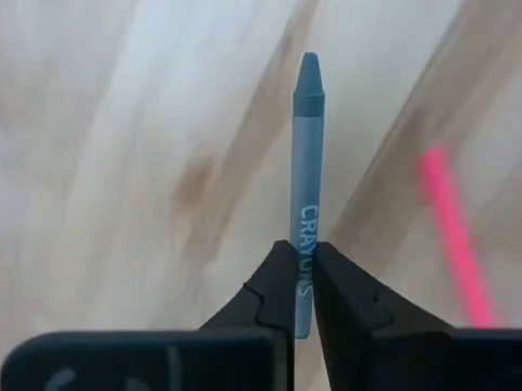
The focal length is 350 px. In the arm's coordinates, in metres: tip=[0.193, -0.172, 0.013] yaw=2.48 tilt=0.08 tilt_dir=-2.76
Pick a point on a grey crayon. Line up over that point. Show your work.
Grey crayon: at (306, 227)
Spot straight below the gripper: (296, 232)
Offset right in the picture ≈ -0.002 m
Offset up in the picture ≈ 0.015 m
Picture right, in the arm's axes = (cos(yaw), sin(yaw)) = (cos(2.48), sin(2.48)) = (-0.789, 0.614)
Picture up, in the arm's axes = (-sin(yaw), cos(yaw)) = (-0.614, -0.789)
Move = offset right × picture right + offset up × picture up = -0.002 × (-0.789, 0.614) + 0.015 × (-0.614, -0.789) = (-0.008, -0.013) m
Target = tip + move = (0.193, -0.172) + (-0.008, -0.013) = (0.185, -0.185) m
Distance to move = √((-0.008)² + (-0.013)²) = 0.015 m
Lined up before moving (within 0.02 m)? 0.015 < 0.02, so yes
